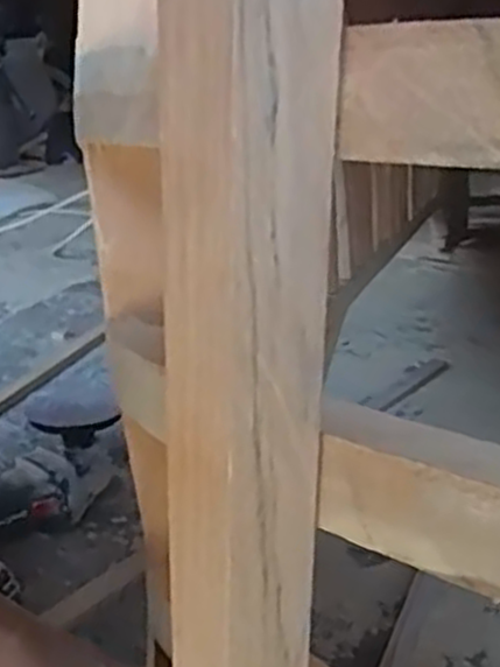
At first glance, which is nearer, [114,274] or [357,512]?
[357,512]

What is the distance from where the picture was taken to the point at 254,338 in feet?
0.52

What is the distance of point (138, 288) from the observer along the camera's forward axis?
0.27 meters

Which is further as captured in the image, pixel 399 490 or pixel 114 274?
pixel 114 274

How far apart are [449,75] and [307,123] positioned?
25 mm

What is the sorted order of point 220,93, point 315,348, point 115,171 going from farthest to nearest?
1. point 115,171
2. point 315,348
3. point 220,93

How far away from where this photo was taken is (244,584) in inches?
6.86

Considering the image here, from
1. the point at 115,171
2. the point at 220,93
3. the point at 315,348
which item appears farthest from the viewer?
the point at 115,171

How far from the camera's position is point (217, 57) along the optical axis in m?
0.15

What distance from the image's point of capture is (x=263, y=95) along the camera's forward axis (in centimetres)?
14.9

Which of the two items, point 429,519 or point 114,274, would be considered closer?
point 429,519

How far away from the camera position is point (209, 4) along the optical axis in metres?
0.15

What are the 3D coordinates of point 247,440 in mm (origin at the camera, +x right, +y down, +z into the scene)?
(0, 21, 165)

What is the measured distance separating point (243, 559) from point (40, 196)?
2.33 meters

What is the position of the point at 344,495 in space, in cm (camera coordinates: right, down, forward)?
(2.0, 3.3, 17.6)

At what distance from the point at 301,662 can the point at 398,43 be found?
13.0 centimetres

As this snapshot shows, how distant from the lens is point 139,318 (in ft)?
0.89

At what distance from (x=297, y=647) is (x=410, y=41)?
0.12m

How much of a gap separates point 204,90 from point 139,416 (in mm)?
115

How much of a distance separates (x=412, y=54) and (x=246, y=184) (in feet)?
0.12

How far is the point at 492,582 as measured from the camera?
15.4cm

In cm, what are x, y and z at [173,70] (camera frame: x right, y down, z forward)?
(-1.3, -4.4, 15.8)

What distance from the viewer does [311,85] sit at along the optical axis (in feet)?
0.51
